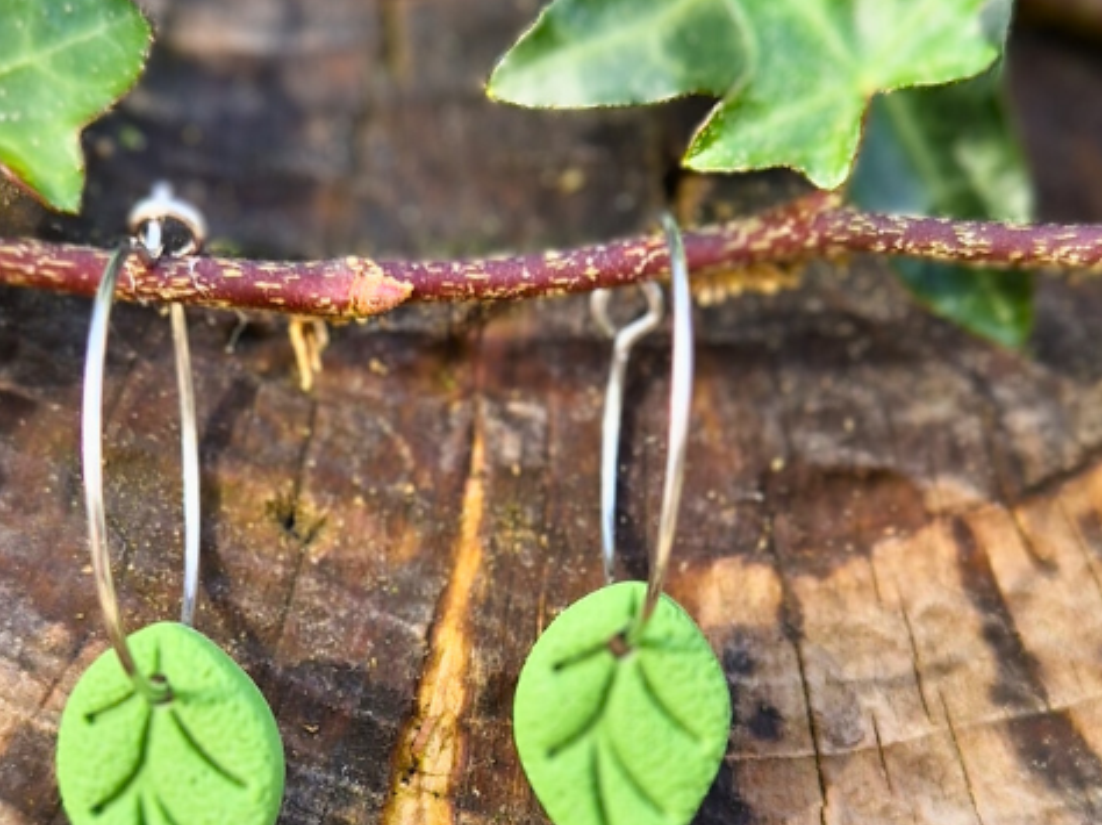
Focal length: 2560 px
> which is nearer, the green leaf earring at (163, 700) or the point at (438, 366)
green leaf earring at (163, 700)
> Taking 10 inches as the threshold, is the silver hoop at (94, 372) beyond it from the camera? True or false?
False
> i need the depth for the pair of earrings
I need it in inches. Round it. Leave out the unit.
5
> What is the depth value of the point at (619, 168) in inches? Round it. Leave out the unit.
6
> i need the depth for the point at (912, 712)
I need it in inches. Round it. Leave out the unit.
5
> Q: distance between the pair of earrings at (224, 740) and the point at (1100, 393) in inches? Round it. Leave out the unit.
2
> In this image, is the point at (1100, 393) over 11 inches away from the camera? True or false?
False
